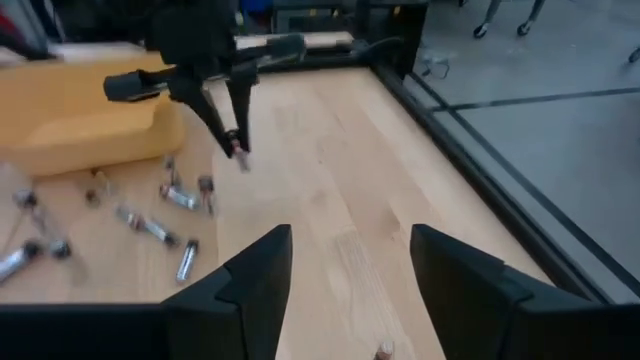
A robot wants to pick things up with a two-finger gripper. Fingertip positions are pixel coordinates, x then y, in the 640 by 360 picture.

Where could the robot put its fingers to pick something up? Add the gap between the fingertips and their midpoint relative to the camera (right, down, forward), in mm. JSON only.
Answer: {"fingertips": [[146, 212], [203, 183]], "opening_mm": 66, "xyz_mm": [-161, 17, 357]}

